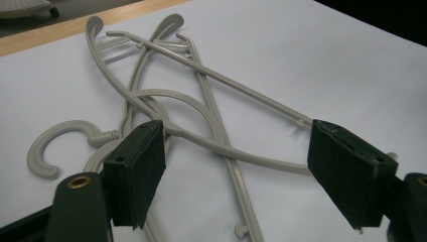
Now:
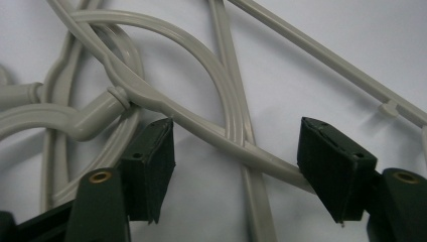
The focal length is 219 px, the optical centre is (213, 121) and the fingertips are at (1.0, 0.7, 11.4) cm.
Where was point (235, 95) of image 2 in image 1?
[218, 124]
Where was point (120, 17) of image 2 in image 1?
[152, 92]
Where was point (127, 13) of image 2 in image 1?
[155, 89]
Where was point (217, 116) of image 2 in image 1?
[209, 135]
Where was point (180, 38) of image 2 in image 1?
[185, 99]
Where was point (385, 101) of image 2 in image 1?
[297, 119]
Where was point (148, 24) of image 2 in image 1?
[167, 94]
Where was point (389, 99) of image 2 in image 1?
[299, 117]
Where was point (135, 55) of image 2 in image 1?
[162, 110]
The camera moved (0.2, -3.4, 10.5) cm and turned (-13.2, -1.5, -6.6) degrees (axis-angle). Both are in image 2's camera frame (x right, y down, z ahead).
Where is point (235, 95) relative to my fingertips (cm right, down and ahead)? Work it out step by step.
Match in image 1: (218, 124)
Lens distortion: small
With the camera's turn undone = (218, 124) rotated by (13.2, 1.5, 6.6) degrees = (227, 74)
Parallax in y = 74 - 95 = -21 px
Pixels from centre = 74 - 121 = -47 px
Depth = (focal length * move down - pixels from centre * move ahead) / parallax = (219 * (-3.4) - (-47) * 10.5) / (-21) = (-744.6 - (-493.5)) / (-21) = -251.1 / (-21) = 12.0 cm
Right of the camera = (x - centre x) * depth / focal length = (235 - 213) * 12.0 / 219 = 1.2 cm
Down from the camera = (y - centre y) * depth / focal length = (95 - 121) * 12.0 / 219 = -1.4 cm
From the fingertips = (right, down, depth) - fingertips = (1.2, -1.4, 12.0) - (1.0, 0.7, 11.4) = (0.2, -2.1, 0.6) cm
Between the fingers? no
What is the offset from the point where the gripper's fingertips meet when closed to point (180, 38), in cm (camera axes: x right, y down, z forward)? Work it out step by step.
Match in image 1: (185, 99)
Lens distortion: small, but the point shifts too little to triangulate reliably
Depth ≈ 12.8 cm
Right of the camera = (x - centre x) * depth / focal length = (180 - 213) * 12.8 / 219 = -1.9 cm
Down from the camera = (y - centre y) * depth / focal length = (38 - 121) * 12.8 / 219 = -4.9 cm
From the fingertips = (right, down, depth) - fingertips = (-1.9, -4.9, 12.8) - (1.0, 0.7, 11.4) = (-2.9, -5.6, 1.4) cm
Between the fingers? no
